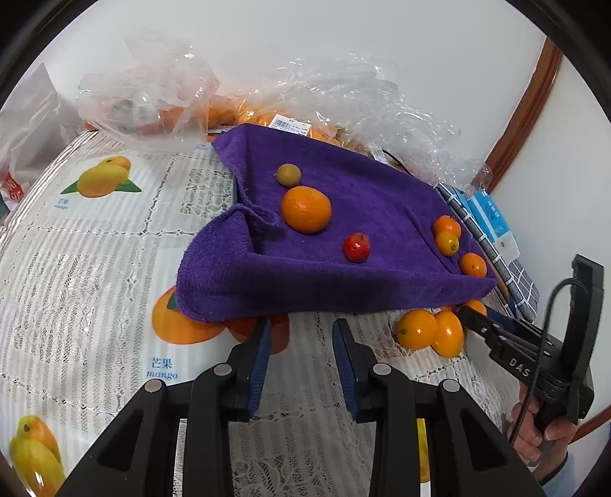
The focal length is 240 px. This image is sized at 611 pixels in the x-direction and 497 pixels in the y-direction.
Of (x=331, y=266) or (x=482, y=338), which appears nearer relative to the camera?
(x=331, y=266)

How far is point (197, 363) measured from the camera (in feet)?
0.34

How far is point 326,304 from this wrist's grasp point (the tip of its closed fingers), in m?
0.03

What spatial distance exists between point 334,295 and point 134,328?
0.12m

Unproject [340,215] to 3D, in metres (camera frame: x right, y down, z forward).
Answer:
(0.038, -0.049, 0.228)

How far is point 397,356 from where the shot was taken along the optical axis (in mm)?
152

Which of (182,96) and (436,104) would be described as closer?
(182,96)

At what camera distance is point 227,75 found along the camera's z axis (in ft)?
0.94

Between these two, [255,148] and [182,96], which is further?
[255,148]

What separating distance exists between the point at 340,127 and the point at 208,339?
0.38m

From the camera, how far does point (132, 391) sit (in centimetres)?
8.0

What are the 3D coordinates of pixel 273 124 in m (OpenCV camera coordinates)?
(-0.041, -0.205, 0.299)

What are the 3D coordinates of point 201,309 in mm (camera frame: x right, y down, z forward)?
(-53, 23, 115)

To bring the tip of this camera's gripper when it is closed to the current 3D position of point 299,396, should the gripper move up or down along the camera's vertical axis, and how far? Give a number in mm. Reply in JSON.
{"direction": "down", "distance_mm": 36}

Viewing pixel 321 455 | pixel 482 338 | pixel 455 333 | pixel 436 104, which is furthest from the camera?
pixel 436 104

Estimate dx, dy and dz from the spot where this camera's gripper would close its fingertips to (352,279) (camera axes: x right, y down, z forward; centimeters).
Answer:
(3.0, -2.6, 0.7)

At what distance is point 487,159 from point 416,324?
73.6 centimetres

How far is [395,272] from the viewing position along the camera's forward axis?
0.15 metres

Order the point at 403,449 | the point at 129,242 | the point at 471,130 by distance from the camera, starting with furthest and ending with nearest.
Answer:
1. the point at 471,130
2. the point at 129,242
3. the point at 403,449

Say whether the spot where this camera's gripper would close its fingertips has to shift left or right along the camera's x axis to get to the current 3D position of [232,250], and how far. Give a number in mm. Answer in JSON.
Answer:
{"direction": "left", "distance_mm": 34}

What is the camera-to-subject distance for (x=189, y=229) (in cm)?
15.6

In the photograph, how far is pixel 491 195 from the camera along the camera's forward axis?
1.811ft

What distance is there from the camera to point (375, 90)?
1.128 feet

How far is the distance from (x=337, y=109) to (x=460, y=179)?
393mm

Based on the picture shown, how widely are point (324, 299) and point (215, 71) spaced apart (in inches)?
16.06

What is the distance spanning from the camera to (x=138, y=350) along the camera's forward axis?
0.311 ft

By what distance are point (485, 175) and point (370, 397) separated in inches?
26.16
